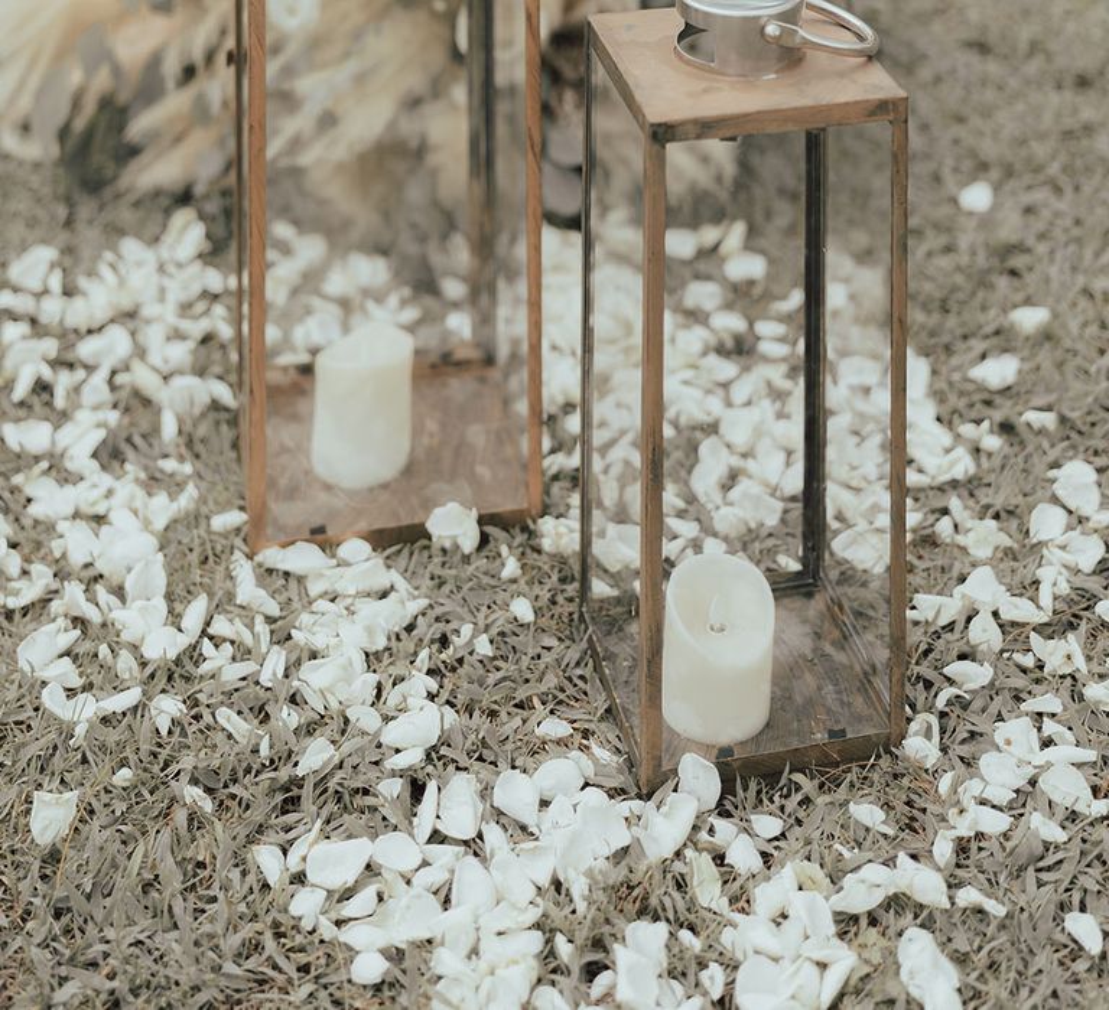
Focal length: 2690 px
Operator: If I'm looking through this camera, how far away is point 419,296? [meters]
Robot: around 2.302m
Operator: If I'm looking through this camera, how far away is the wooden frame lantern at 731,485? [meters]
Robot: around 1.952m
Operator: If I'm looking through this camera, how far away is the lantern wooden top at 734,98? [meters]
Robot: around 1.654m
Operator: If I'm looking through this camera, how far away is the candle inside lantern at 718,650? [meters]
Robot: around 1.802m
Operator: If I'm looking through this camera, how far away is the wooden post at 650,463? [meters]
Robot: around 1.731m
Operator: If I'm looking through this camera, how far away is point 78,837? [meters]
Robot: around 1.785m
